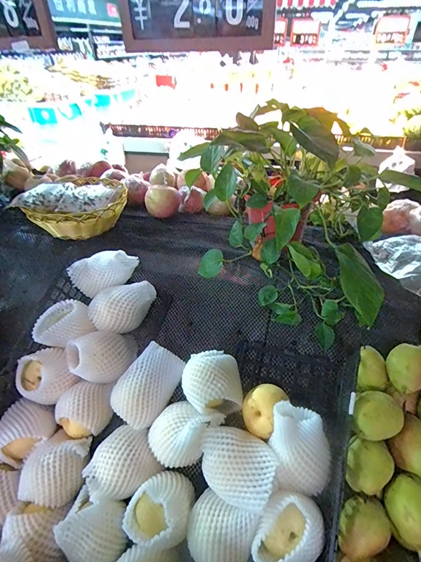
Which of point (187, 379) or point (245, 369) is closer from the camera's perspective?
point (187, 379)

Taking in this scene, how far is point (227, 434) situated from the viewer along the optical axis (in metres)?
0.471

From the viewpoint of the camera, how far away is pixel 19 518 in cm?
47.6

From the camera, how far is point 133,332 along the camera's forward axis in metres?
0.670

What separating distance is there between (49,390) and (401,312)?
0.648 m

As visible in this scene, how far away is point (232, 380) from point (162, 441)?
0.139m

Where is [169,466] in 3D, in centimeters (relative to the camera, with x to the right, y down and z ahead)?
(-6.4, 28.8, 50.3)

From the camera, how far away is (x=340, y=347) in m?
0.589

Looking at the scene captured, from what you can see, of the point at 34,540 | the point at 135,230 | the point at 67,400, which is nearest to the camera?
the point at 34,540

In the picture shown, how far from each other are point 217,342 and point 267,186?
0.328 m

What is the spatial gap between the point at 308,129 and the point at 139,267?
1.428 ft

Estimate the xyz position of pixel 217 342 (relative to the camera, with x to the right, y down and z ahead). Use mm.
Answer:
(14, 120, 634)

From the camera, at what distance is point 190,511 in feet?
1.506

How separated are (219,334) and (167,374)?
0.436 ft

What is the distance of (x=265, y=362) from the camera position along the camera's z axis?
0.601 m

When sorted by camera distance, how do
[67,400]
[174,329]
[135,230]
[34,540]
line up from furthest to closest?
[135,230] > [174,329] > [67,400] > [34,540]

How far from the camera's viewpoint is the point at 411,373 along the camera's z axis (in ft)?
1.527

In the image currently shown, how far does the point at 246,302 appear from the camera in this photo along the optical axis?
0.660m

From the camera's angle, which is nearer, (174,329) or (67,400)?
(67,400)

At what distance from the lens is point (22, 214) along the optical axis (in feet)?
2.726

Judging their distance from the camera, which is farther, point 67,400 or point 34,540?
point 67,400

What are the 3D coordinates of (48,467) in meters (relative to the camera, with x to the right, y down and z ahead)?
(-0.251, 0.288, 0.507)

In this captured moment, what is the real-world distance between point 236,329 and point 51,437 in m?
0.377
